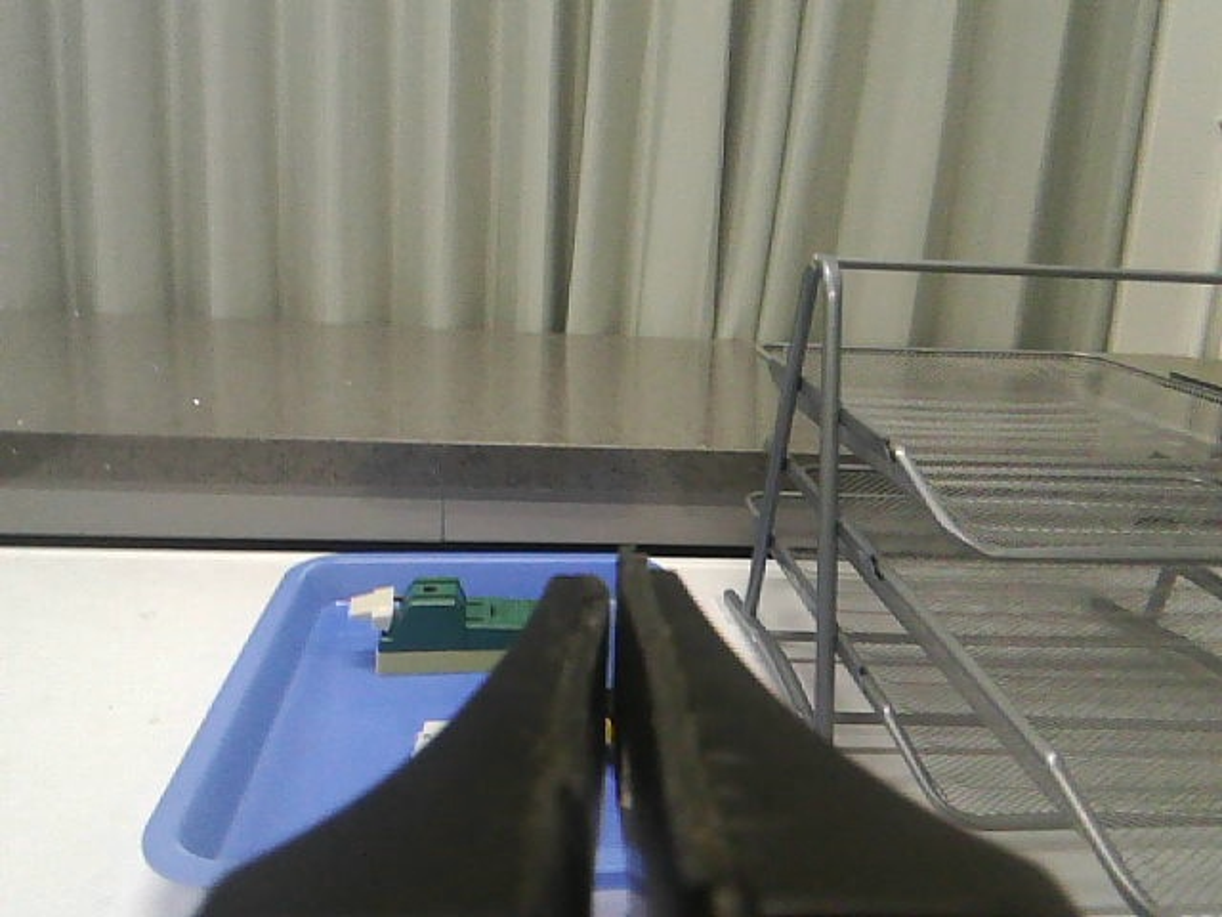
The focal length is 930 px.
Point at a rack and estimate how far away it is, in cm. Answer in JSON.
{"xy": [1028, 516], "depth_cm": 43.4}
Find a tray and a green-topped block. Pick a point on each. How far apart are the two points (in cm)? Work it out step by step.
Tray: pixel (302, 726), depth ≈ 51.4 cm
Green-topped block: pixel (443, 631), depth ≈ 56.9 cm
Offset in the image plane ≈ 7.7 cm
Depth offset = 56.9 − 51.4 = 5.5 cm
Straight-line distance = √(offset in the image plane² + depth offset²) = √(7.7² + 5.5²) = 9.5 cm
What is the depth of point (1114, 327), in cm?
139.3
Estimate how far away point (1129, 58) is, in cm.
128.5
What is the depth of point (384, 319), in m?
1.34
